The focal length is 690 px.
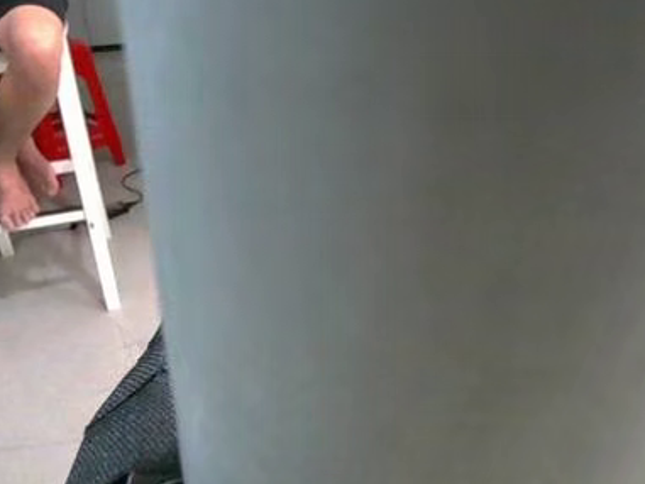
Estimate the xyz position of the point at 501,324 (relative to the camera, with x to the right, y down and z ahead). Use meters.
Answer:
(0.013, 0.006, 0.049)

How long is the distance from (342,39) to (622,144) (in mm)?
19

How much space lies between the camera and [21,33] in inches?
47.95

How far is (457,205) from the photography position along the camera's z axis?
0.148 ft

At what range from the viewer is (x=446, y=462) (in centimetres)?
5.6

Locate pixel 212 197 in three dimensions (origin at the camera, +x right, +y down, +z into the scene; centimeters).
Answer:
(-0.8, -0.4, 5.2)

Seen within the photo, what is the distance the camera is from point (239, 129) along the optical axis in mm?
48

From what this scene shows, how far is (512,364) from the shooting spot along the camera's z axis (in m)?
0.05

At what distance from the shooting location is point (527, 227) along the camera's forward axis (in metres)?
0.04

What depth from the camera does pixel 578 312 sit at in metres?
0.05

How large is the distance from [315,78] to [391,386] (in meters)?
0.02

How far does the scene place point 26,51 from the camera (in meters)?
1.22

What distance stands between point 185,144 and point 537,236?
27 millimetres

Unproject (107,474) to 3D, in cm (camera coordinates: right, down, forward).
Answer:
(-2.1, 2.2, 6.7)

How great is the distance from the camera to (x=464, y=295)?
48mm
